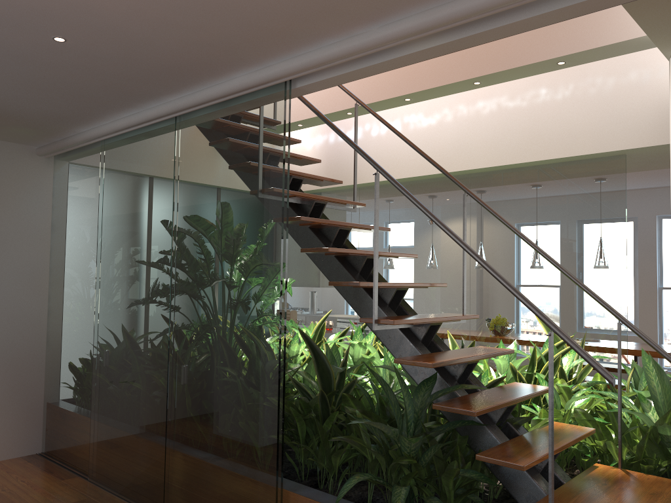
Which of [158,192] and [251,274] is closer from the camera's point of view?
[251,274]

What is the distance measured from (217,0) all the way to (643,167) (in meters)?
3.68

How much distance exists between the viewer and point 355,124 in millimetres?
3778

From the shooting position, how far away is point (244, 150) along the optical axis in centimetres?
292

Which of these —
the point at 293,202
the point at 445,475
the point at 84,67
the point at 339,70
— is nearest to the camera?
the point at 445,475

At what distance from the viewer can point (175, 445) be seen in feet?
10.5

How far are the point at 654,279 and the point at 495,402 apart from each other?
670 cm

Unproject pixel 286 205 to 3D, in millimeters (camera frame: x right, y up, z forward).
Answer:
(-233, 215, 2742)

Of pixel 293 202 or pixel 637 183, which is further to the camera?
pixel 637 183

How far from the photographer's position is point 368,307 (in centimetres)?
297

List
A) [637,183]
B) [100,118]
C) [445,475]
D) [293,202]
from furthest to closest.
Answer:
[637,183], [100,118], [293,202], [445,475]

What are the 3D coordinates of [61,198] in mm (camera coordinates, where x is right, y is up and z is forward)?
(-2084, 402, 4427)

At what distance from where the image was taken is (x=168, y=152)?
339cm

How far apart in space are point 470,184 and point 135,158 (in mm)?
2658

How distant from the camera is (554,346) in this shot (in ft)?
11.8

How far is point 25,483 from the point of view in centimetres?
380

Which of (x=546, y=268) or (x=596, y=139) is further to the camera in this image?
(x=546, y=268)

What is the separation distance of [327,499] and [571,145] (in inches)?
117

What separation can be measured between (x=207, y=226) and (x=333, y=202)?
2.59 ft

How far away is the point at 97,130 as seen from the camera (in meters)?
3.78

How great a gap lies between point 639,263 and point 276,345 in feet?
23.3

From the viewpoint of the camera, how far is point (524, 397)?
8.52ft

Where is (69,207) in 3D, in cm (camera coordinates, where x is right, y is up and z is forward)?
(-199, 33, 434)
